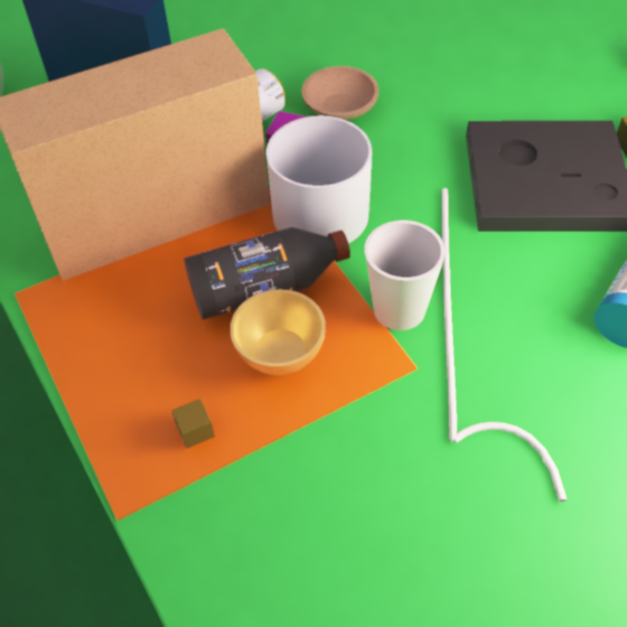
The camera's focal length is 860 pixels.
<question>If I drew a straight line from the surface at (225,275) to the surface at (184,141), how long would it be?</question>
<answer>136 mm</answer>
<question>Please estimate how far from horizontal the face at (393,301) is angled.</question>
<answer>83°</answer>
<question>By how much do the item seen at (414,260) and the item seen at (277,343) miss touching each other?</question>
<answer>53 mm</answer>
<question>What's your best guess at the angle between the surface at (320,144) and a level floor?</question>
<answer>90°</answer>
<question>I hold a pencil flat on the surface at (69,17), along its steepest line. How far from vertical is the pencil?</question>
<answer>0°</answer>
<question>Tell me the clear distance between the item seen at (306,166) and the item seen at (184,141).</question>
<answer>6 mm</answer>
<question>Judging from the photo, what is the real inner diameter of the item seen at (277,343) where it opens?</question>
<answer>80 mm</answer>
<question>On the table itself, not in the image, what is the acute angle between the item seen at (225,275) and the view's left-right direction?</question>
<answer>20°</answer>
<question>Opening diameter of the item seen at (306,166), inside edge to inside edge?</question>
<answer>100 mm</answer>
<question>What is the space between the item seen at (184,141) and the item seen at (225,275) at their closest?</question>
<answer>66 mm</answer>
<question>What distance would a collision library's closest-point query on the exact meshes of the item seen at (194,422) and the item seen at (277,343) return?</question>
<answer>52 mm</answer>
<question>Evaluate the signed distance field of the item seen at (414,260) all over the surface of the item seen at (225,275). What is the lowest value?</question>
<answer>36 mm</answer>
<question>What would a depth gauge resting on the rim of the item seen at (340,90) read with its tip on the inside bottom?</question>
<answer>21 mm</answer>
